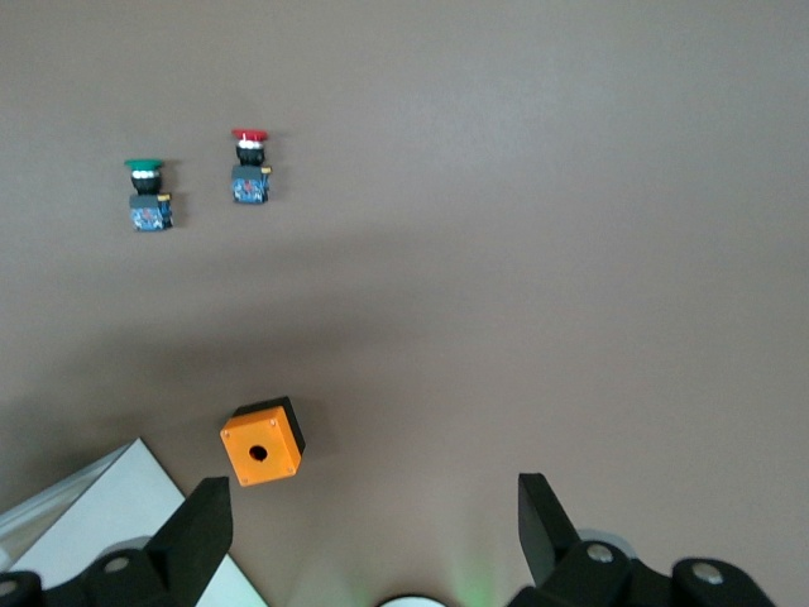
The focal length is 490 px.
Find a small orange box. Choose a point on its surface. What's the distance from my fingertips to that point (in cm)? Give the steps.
Where the fingertips would meet: pixel (375, 483), depth ~ 16.4 cm
Small orange box: pixel (262, 436), depth ~ 58.1 cm
Forward = object depth - fingertip depth = 58.1 - 16.4 = 41.7 cm
Right of the fingertips ~ -16.2 cm
Down from the fingertips ~ 9.7 cm
Straight-line distance = sqrt(forward**2 + right**2 + down**2) = sqrt(41.7**2 + (-16.2)**2 + 9.7**2) = 45.8 cm
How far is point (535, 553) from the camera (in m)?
0.135
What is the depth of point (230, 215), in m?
0.574
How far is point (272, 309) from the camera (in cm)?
60.4
